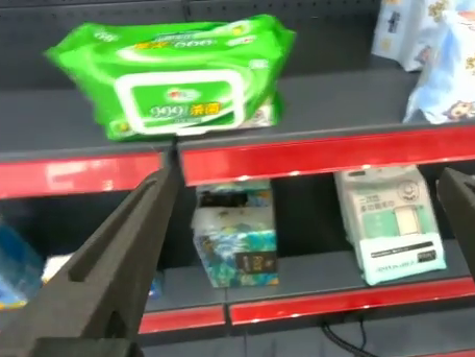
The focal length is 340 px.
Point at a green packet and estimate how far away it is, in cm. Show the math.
Position in the image: (174, 78)
Opposite edges: (76, 83), (278, 73)
Size in pixels = √((278 − 76)² + (83 − 73)²) = 202 px
Physical size ≈ 19.0 cm
Depth = focal length × physical size ÷ size in pixels = 340 × 19.0 ÷ 202 = 32.0 cm
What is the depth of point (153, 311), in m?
0.640
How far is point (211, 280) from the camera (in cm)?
64.9
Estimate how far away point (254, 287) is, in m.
0.677
